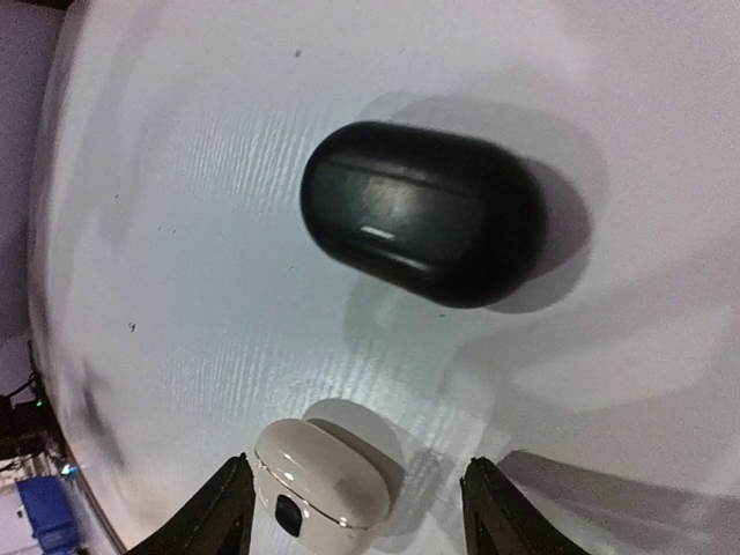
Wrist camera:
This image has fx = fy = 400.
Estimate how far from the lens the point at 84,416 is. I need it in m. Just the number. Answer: 0.358
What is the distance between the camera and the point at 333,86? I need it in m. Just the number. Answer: 0.123
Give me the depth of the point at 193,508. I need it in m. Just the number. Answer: 0.066
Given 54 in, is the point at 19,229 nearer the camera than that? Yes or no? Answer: Yes
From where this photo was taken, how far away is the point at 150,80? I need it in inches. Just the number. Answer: 8.2
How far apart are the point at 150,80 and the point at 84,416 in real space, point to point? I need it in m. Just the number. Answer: 0.369
